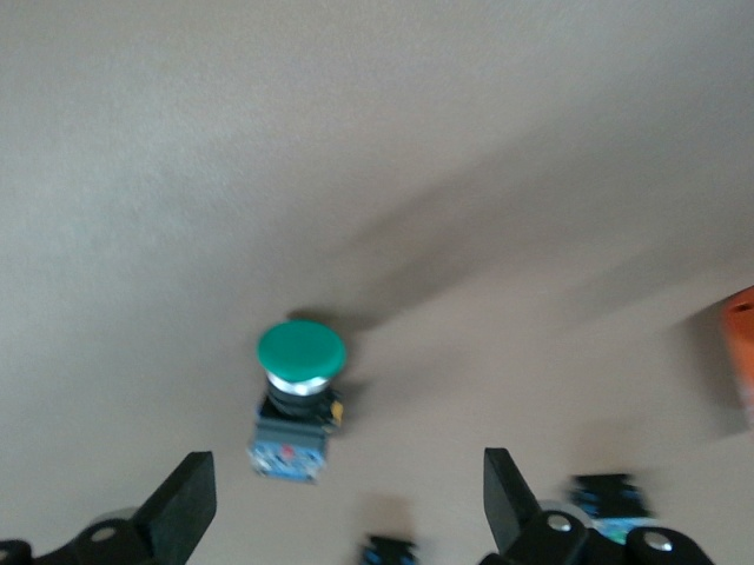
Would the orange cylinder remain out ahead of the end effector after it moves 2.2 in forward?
No.
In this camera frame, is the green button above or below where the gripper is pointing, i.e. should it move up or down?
Up.
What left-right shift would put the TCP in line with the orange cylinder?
Right: 6.5 in.
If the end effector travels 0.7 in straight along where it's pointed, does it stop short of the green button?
Yes.
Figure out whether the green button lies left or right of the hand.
Left.
